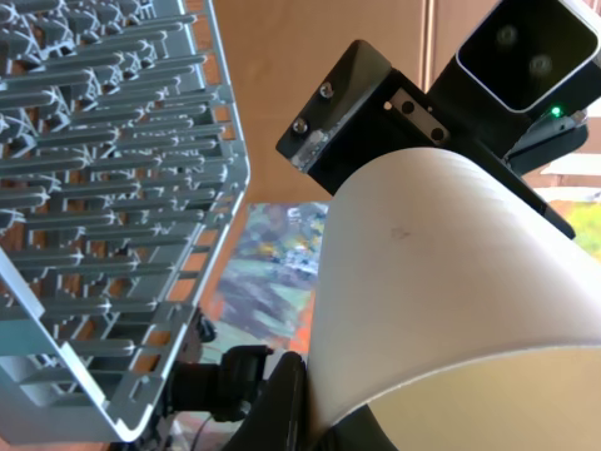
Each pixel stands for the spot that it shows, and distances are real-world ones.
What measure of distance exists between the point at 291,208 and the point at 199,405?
618 millimetres

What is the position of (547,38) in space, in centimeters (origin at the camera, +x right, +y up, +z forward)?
(10.0, 7.6, 16.0)

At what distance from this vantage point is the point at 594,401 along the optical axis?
0.10 metres

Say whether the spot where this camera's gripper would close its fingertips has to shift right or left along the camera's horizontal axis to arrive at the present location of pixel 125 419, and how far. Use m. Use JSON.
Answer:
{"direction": "left", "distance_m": 0.151}

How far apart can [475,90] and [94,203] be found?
0.40 metres

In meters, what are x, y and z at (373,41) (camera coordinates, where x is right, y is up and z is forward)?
(0.143, 0.357, 0.787)

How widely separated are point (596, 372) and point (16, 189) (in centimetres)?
33.4

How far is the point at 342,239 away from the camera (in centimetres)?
11.4

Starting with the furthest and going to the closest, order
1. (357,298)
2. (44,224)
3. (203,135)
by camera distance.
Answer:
(203,135) → (44,224) → (357,298)

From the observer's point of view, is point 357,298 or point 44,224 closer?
point 357,298

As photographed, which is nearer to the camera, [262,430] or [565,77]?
[262,430]

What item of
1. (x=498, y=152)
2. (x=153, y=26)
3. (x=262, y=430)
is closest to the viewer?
(x=262, y=430)

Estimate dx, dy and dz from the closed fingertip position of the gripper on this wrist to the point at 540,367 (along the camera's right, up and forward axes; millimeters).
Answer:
(67, -7, 19)

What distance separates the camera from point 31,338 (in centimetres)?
26.4

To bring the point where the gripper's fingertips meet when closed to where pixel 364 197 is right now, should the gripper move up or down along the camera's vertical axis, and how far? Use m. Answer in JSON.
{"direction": "up", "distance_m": 0.043}

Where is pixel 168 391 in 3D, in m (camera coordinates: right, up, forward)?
(-0.170, -0.214, 0.528)

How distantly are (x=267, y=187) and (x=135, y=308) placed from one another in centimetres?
62.5

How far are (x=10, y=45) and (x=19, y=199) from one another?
15.0 cm

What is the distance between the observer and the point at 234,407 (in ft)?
1.61

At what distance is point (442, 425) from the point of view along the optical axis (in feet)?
0.40

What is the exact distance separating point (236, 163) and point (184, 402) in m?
0.37

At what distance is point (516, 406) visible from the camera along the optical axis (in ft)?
0.39

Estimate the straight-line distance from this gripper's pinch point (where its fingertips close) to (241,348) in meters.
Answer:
0.47

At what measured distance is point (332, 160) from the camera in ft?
0.67

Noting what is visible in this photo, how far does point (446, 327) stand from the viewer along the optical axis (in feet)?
0.23

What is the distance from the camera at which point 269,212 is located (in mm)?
1071

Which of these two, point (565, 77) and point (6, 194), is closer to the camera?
point (565, 77)
